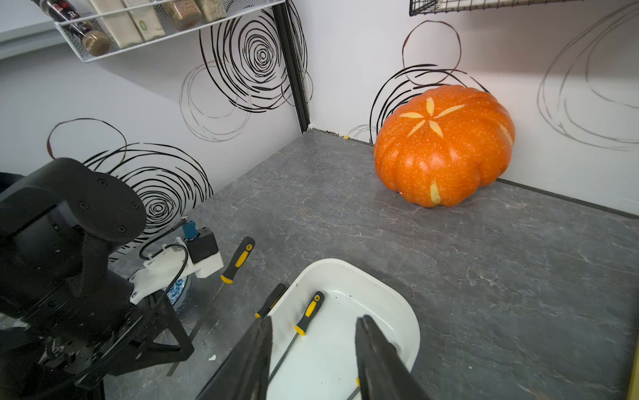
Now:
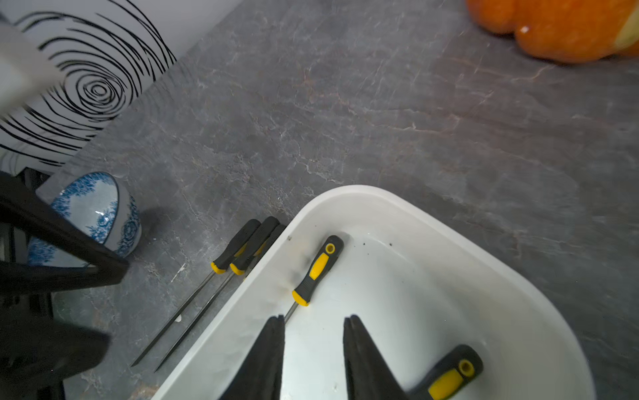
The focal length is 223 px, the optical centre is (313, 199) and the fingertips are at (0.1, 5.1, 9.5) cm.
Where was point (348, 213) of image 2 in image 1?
[326, 277]
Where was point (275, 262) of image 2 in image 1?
[286, 302]
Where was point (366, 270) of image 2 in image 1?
[338, 312]
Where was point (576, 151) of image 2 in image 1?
[434, 246]
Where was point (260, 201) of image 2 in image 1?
[273, 277]
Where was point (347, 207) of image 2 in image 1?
[326, 272]
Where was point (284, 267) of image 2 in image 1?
[291, 308]
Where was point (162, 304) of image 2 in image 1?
[201, 349]
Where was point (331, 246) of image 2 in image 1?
[318, 296]
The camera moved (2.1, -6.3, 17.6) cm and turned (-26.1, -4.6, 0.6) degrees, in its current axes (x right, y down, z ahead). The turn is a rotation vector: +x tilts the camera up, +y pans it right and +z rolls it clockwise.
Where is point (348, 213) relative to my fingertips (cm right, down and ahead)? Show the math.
In image 1: (326, 277)
Lens distortion: small, but non-square pixels can throw off triangulation
Estimated depth ≈ 18.0 cm
Right of the camera = (x - centre x) · depth / focal length = (348 - 313) · 18.0 / 223 = 2.8 cm
Down from the camera = (y - centre y) · depth / focal length = (213 - 199) · 18.0 / 223 = 1.1 cm
Offset = (right, down, depth) - fingertips = (2.8, 1.1, 18.0) - (0.1, 5.1, 9.5) = (2.7, -4.0, 8.5) cm
Between the fingers? no
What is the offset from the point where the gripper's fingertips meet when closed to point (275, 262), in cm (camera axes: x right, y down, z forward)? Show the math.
In image 1: (286, 302)
Lens distortion: small, but non-square pixels can throw off triangulation
Estimated depth ≈ 15.9 cm
Right of the camera ≈ -2.7 cm
Down from the camera ≈ 4.2 cm
Offset = (right, down, depth) - fingertips = (-2.7, 4.2, 15.9) - (0.1, 5.1, 9.5) = (-2.8, -0.9, 6.4) cm
Between the fingers? no
